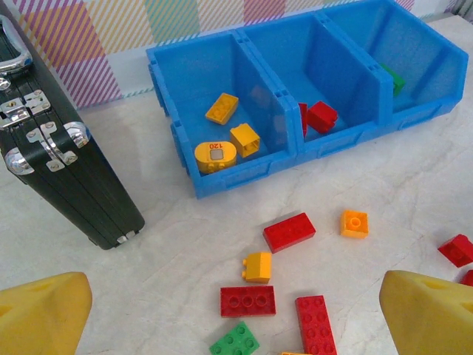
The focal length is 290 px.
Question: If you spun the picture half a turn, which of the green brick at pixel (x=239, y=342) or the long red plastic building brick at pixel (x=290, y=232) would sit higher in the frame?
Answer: The green brick.

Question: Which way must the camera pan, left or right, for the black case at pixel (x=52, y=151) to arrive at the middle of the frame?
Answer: Left.

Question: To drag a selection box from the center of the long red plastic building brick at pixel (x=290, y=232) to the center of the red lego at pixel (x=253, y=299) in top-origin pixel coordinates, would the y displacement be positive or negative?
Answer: Positive.

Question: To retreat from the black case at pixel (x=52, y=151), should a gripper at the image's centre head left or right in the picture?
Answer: Right.

